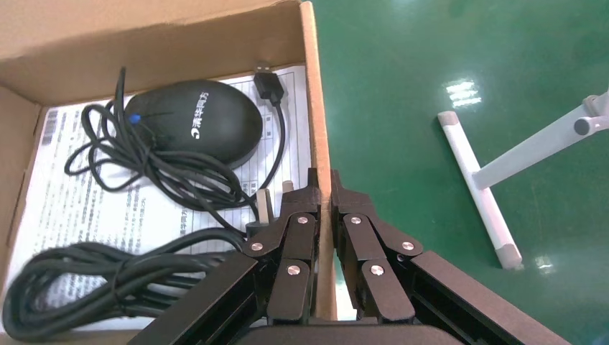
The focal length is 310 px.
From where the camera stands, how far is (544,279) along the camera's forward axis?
731 millimetres

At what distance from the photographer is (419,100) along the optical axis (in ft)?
2.836

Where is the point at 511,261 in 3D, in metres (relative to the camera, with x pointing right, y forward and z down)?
(0.479, 0.725, 0.199)

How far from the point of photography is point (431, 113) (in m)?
0.854

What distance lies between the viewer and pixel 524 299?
718mm

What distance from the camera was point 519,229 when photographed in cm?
76.2

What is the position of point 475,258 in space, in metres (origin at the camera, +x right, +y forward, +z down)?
(0.407, 0.748, 0.198)

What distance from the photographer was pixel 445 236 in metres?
0.761

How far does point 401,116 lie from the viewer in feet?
2.784

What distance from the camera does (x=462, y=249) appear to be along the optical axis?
753mm

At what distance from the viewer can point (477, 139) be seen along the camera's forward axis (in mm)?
836
